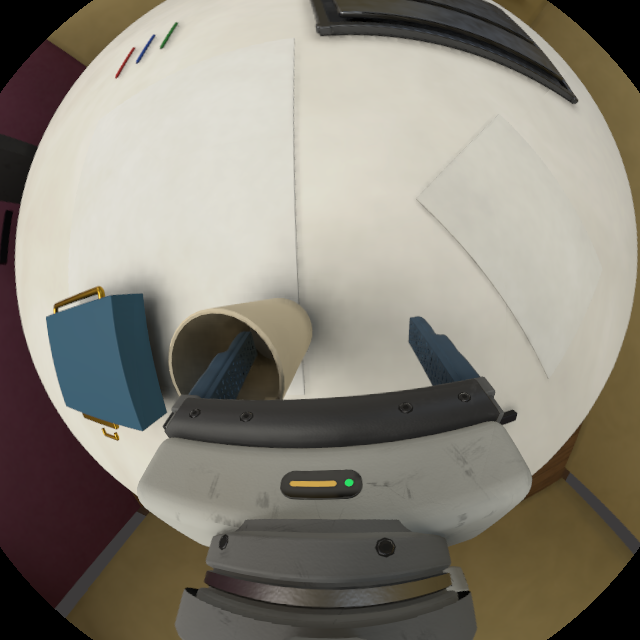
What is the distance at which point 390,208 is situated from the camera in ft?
0.761

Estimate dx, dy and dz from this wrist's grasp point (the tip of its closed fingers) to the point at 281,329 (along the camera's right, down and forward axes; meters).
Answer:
(-0.030, -0.006, -0.026)

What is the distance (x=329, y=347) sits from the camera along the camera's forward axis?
256 mm

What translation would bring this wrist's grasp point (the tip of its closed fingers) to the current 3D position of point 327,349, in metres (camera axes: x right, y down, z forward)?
(0.001, 0.020, 0.093)

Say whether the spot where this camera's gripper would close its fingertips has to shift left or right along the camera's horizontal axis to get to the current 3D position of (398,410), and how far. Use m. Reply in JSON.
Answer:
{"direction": "right", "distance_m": 0.016}

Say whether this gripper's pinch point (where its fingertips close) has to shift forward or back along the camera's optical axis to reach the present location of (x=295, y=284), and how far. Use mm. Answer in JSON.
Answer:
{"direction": "forward", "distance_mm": 84}

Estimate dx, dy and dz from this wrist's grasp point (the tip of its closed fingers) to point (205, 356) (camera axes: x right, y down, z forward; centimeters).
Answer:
(-9.1, 1.5, -0.5)

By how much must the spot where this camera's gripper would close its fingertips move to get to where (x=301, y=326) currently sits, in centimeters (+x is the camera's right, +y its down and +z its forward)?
(-2.3, -0.6, 3.0)

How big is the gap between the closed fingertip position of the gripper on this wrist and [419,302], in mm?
133

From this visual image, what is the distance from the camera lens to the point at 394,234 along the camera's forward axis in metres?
0.236

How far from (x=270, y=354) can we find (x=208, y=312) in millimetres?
150

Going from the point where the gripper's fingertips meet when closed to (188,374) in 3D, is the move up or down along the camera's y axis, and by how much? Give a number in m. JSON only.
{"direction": "down", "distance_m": 0.023}

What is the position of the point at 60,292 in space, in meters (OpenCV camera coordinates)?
(-0.558, -0.059, 0.283)

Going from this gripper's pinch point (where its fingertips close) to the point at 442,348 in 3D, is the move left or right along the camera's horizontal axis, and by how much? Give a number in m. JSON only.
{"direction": "right", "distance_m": 0.057}

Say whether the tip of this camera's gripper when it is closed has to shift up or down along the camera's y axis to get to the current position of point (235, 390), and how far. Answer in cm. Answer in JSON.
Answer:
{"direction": "down", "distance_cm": 2.9}

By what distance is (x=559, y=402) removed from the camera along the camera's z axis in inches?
9.55

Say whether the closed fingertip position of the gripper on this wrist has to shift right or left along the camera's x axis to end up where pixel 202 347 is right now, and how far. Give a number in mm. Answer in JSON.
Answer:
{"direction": "left", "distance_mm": 91}

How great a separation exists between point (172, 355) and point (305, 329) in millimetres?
115

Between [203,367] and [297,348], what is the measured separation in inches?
2.75

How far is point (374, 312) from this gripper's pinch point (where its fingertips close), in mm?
101
